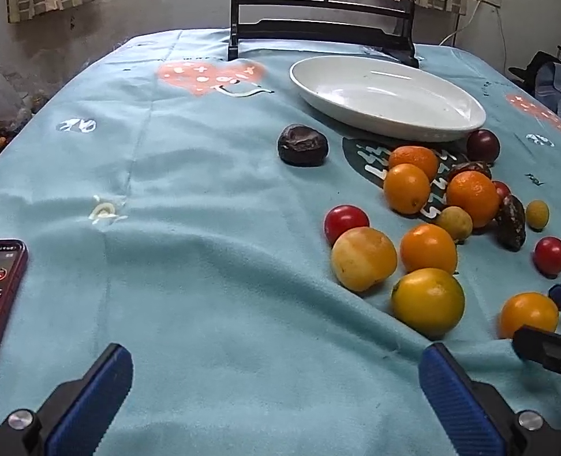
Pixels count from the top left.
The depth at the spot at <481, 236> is 25 centimeters.
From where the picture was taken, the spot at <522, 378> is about 15 centimeters away.
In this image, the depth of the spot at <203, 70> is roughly 48 centimeters.
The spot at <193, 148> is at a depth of 32 centimeters.
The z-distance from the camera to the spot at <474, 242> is 25 centimeters.
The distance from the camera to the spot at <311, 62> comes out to 47 centimeters.
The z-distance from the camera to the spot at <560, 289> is 18 centimeters.
